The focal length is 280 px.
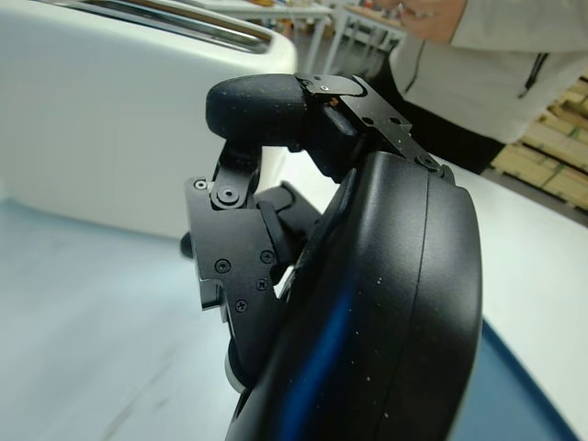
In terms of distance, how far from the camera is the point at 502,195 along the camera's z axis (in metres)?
0.473

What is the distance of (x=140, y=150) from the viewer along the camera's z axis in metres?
0.217

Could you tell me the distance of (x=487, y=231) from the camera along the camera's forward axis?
401 millimetres

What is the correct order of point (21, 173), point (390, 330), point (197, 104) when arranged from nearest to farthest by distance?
1. point (390, 330)
2. point (197, 104)
3. point (21, 173)

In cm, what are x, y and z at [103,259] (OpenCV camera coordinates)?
(-17.0, 4.1, 25.9)

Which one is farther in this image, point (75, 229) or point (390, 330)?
point (75, 229)

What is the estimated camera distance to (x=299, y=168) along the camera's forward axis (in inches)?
16.32

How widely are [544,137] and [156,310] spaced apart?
2322mm

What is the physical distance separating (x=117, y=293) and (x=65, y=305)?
1.51 inches

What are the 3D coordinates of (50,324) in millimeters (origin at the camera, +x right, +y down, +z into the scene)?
(-186, 87, 216)

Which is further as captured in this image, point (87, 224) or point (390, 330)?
point (87, 224)

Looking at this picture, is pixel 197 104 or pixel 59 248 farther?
pixel 59 248

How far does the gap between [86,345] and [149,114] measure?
0.183m

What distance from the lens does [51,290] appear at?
23.3cm

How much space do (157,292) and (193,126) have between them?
15.2 centimetres

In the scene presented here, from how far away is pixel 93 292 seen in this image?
0.784 ft

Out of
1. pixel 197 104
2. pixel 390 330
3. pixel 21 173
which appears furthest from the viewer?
pixel 21 173

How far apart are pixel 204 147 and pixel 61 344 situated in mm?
188

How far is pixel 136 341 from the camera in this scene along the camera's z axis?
0.727 ft

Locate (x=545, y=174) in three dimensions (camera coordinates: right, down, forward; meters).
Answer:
(1.707, -0.272, 1.768)

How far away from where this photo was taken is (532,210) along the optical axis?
1.525 feet

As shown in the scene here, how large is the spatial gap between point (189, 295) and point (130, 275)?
2.31 inches

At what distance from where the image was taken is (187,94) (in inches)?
7.20
